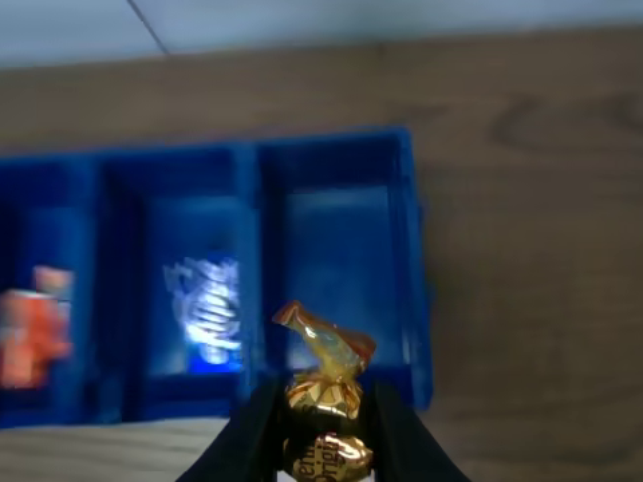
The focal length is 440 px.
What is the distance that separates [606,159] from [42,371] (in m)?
0.45

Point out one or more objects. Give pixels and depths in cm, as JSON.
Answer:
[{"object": "blue tray", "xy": [336, 141], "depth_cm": 26.8}]

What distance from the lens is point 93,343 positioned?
25.3 cm

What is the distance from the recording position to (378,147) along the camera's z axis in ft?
0.91

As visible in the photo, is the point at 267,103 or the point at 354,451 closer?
the point at 354,451

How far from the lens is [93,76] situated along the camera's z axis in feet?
1.26

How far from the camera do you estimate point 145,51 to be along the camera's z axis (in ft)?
1.24

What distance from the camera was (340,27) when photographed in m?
0.36

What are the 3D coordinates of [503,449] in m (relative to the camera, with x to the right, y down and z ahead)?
(0.125, 0.143, 0.294)

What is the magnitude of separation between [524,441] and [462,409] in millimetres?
46

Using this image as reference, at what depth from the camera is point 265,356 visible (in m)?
0.25

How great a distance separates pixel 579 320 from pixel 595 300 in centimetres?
2.0

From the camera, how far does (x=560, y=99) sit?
353 mm

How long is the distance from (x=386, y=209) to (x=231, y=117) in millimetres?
152

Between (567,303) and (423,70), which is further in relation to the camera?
(423,70)

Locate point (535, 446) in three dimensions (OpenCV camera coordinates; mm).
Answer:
(146, 141, 293)

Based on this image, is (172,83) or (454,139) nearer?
(454,139)

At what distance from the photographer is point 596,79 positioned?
356 mm
